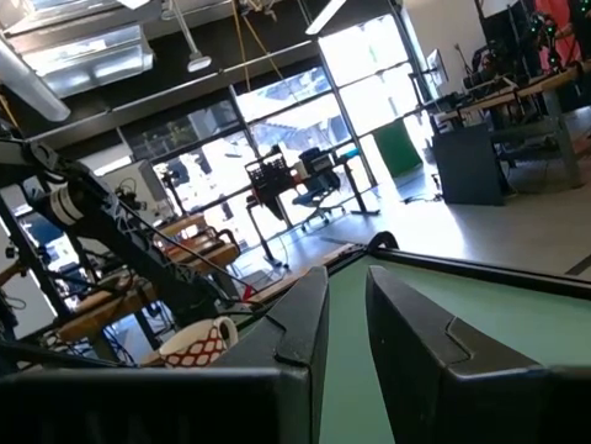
If I'm looking through this camera, how far away is point (195, 175)? Tell me briefly. Point (195, 175) sits about 4.15 m away.
If I'm looking through this camera, how far away is point (419, 45)? Tell me briefly. Point (419, 45) sits about 3.98 m away.
If I'm looking through this camera, how far away is point (564, 123)? Tell me briefly. Point (564, 123) sits about 2.56 m away.
If I'm looking through this camera, how far away is point (233, 72)? Tell me briefly. Point (233, 72) sits about 4.16 m away.
If I'm looking through this camera, how far away is point (399, 130)? Tell me briefly. Point (399, 130) sits about 3.76 m away.
If I'm looking through this camera, how far away is point (314, 126)? Tell me briefly. Point (314, 126) sits about 4.41 m away.
